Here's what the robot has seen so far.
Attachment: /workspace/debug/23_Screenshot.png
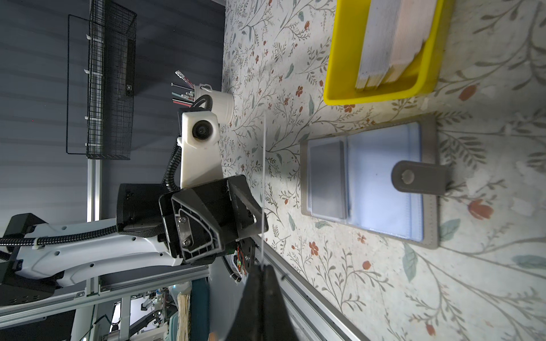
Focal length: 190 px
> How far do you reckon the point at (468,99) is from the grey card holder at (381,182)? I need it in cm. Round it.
8 centimeters
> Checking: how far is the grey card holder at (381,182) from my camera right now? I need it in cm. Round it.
19 centimeters
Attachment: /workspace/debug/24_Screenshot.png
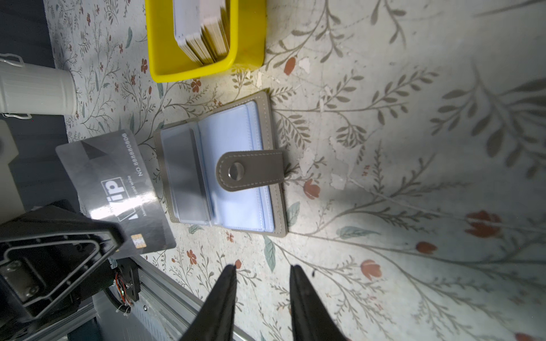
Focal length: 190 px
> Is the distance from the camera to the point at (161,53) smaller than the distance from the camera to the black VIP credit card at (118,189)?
no
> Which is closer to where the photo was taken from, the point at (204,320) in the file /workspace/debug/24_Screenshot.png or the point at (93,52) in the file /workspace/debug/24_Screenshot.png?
the point at (204,320) in the file /workspace/debug/24_Screenshot.png
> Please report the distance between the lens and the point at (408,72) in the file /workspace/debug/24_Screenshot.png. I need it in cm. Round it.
9 centimeters
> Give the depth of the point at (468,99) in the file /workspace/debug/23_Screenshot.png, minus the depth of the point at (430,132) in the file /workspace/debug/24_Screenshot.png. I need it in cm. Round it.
5 centimeters
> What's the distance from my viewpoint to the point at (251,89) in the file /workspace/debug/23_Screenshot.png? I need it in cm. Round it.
47 centimeters
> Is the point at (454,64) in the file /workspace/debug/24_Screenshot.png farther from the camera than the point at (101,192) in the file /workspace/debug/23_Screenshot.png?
no
